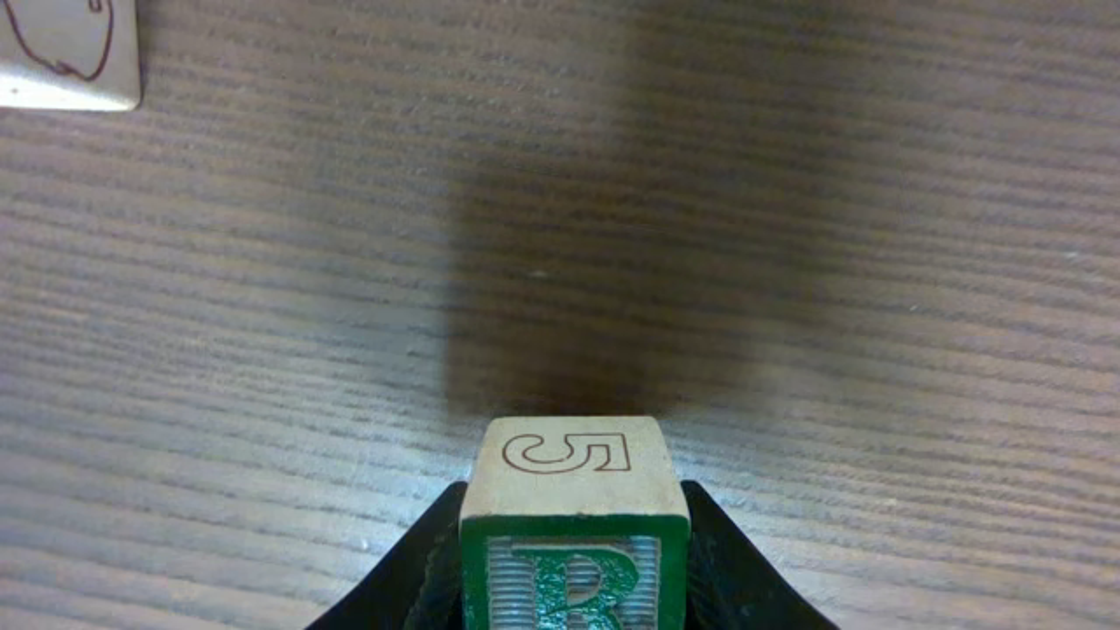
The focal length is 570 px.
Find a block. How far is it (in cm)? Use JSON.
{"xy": [573, 517], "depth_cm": 7.3}
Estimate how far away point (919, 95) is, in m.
0.103
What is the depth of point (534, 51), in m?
0.103
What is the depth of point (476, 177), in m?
0.108
